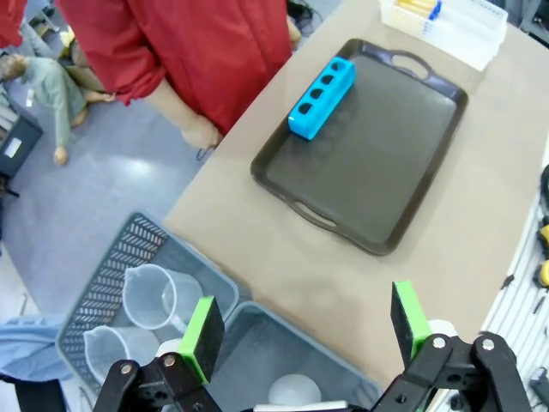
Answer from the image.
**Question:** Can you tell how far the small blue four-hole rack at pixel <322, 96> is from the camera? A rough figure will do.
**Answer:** approx. 53 centimetres

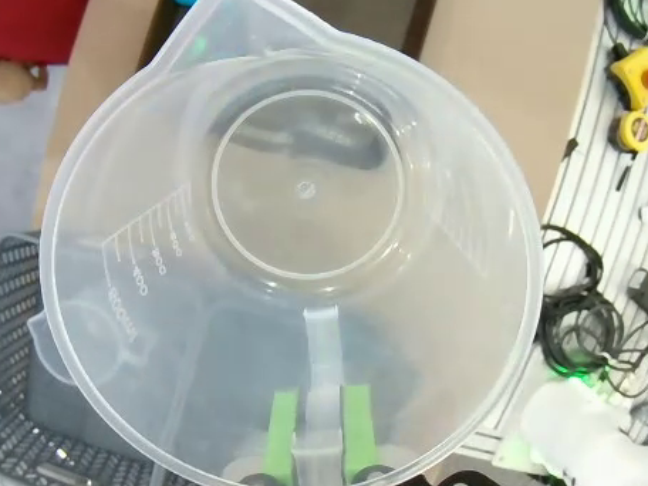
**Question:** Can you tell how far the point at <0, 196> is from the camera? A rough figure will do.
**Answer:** approx. 142 centimetres

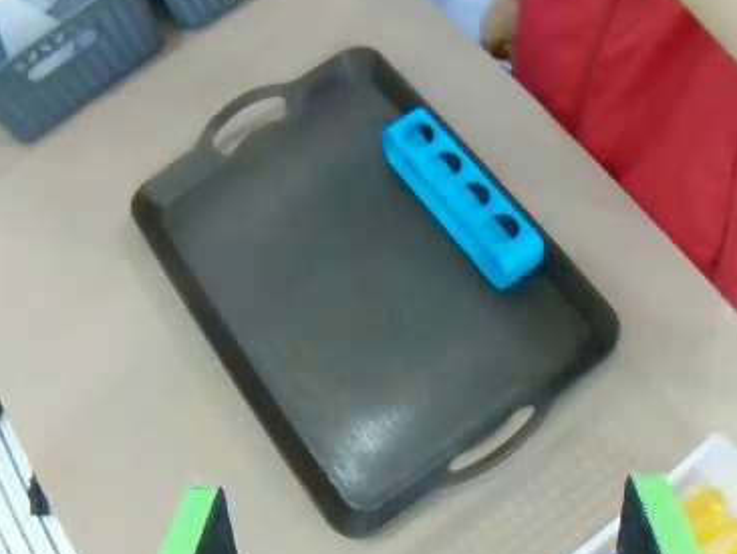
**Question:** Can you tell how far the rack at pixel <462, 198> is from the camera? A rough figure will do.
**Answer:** approx. 59 centimetres

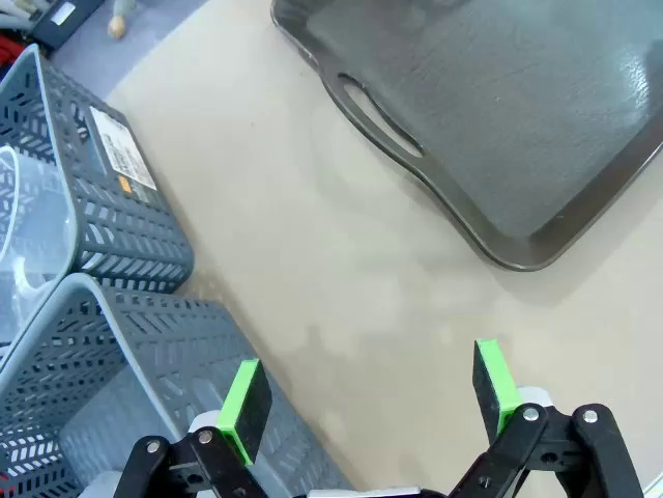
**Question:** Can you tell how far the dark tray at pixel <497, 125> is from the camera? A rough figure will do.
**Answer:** approx. 23 centimetres

